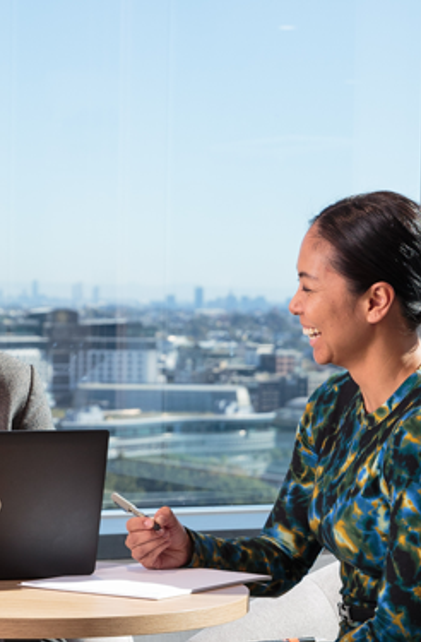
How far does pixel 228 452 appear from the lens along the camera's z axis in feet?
11.4

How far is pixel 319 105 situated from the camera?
143 inches

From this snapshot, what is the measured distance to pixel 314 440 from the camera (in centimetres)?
244

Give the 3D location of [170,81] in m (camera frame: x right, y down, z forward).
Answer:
(-0.09, -0.55, 3.46)

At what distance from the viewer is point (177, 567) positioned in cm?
229

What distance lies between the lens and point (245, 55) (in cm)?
355

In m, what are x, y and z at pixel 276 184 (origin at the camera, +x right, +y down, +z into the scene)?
(0.15, -0.32, 3.57)

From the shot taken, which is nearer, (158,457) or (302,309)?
(302,309)

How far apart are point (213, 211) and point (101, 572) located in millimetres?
1494

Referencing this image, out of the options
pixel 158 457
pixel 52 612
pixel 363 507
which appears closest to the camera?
pixel 52 612

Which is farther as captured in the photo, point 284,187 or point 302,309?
point 284,187

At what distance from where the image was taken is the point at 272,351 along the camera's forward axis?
141 inches

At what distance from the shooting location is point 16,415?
2.58 m

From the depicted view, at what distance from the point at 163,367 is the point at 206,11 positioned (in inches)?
32.8

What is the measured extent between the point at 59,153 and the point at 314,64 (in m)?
0.70

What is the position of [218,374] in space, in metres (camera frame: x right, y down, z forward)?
(0.02, 0.12, 3.49)

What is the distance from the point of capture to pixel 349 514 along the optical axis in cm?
224

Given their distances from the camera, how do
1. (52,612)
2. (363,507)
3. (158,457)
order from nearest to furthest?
(52,612) < (363,507) < (158,457)

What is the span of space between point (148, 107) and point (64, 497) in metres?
1.65

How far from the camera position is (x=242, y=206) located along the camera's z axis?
3522mm

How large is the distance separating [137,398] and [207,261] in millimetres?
359

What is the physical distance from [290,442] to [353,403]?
47.7 inches
